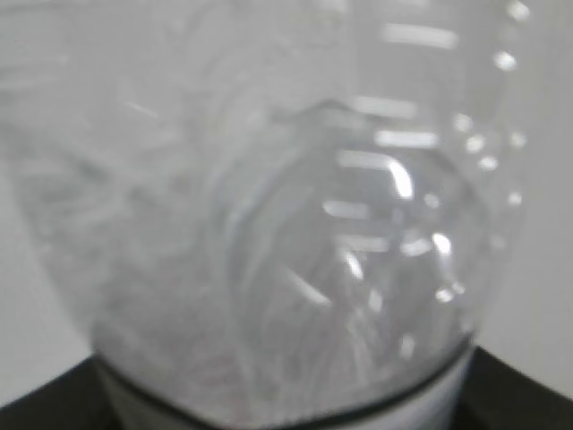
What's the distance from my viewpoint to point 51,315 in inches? About 9.7 inches from the camera.
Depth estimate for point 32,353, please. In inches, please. Close to 9.2 inches.
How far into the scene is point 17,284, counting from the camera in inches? Point 17,284 sits about 8.9 inches away.
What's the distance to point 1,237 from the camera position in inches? About 8.6 inches from the camera.
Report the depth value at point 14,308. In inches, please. The depth is 8.8 inches.
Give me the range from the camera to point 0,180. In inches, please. Its depth is about 8.6 inches.
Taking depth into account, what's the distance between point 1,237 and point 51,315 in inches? Looks like 2.1 inches.
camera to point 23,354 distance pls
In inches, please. Roughly 9.0 inches from the viewpoint.
